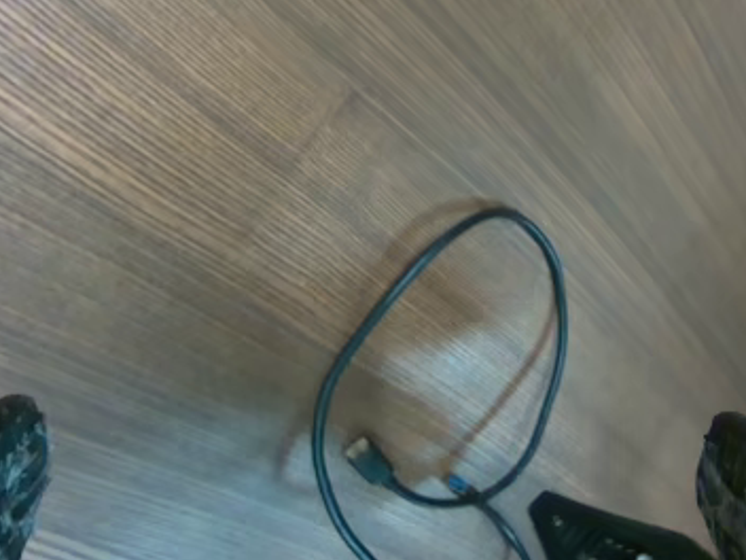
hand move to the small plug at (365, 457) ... Left 0 inches, down 8 inches and forward 7 inches.
